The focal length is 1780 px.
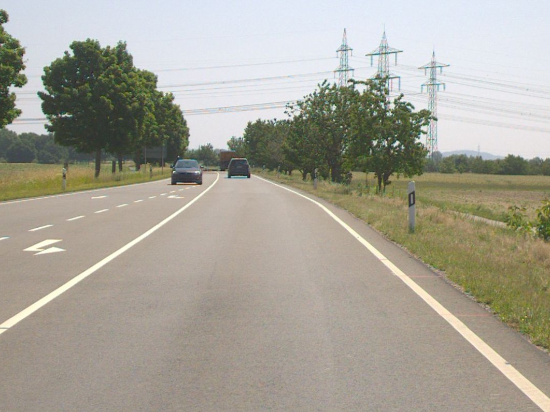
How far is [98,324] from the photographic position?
1589 centimetres

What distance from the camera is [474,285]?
67.5 ft

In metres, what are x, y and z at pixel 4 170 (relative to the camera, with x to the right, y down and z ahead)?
(-11.15, -1.46, 73.29)

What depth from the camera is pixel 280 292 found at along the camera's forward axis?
19648mm

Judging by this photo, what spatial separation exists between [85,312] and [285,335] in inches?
113

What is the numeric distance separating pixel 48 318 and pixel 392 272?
7.40m

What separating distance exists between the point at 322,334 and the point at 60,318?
279cm

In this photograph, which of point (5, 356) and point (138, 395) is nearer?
point (138, 395)

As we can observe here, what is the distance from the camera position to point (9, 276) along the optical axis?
2203 cm

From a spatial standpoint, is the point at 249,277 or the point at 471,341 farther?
the point at 249,277

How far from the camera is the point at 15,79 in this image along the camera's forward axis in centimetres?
7088

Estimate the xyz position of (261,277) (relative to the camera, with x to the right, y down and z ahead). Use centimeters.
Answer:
(-17, 88, 2216)

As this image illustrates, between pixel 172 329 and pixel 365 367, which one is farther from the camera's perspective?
pixel 172 329

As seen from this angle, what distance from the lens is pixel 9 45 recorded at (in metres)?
71.5

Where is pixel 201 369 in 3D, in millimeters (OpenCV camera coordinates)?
(-521, 1151, 12601)

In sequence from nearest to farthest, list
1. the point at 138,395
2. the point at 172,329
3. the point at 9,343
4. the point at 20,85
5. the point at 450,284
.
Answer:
the point at 138,395, the point at 9,343, the point at 172,329, the point at 450,284, the point at 20,85

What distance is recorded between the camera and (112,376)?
1222cm

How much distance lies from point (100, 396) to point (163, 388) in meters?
0.54

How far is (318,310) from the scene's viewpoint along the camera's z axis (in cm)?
1733

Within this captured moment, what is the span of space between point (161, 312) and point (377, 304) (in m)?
2.29

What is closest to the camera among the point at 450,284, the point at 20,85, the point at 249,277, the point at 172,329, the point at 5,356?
the point at 5,356

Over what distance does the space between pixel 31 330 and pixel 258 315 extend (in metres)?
2.34

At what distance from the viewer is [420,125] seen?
79767 millimetres
